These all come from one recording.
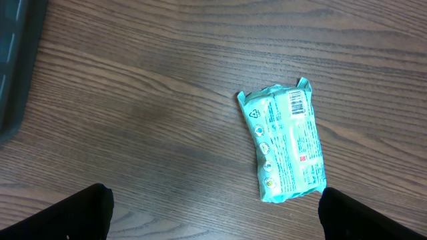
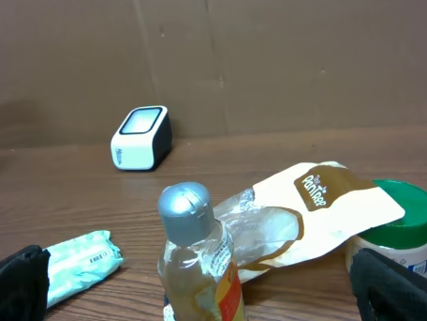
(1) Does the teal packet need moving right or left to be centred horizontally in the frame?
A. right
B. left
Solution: A
